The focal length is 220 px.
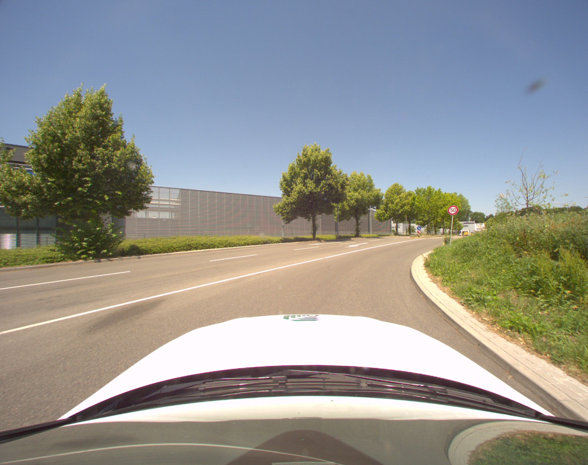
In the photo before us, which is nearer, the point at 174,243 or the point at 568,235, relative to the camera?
the point at 568,235

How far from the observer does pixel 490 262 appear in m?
5.89

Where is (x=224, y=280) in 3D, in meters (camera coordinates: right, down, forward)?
(-2.21, 1.45, 6.59)

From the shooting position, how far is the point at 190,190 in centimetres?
3183

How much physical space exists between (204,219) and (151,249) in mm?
17712

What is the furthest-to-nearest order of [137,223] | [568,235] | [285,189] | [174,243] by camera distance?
[137,223]
[285,189]
[174,243]
[568,235]

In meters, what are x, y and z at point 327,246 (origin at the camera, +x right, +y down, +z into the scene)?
(2.30, 1.21, 17.54)

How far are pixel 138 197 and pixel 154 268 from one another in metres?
5.89

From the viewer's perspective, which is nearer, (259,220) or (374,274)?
(374,274)

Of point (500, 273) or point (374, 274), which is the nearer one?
point (500, 273)

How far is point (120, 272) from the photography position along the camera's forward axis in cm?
791

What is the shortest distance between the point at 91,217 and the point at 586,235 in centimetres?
1965

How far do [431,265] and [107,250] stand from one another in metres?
14.6

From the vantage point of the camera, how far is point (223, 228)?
34.2 meters

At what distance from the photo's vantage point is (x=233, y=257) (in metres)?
11.7

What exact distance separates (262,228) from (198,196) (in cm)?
1096

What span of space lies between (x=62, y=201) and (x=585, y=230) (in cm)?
1736

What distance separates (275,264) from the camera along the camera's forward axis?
939 centimetres

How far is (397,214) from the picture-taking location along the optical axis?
1668 inches

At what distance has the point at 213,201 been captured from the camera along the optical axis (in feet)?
110

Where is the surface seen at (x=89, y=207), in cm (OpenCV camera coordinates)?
(-985, -109, 1039)

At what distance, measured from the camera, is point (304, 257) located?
11550 mm

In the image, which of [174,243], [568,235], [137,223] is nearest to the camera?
[568,235]
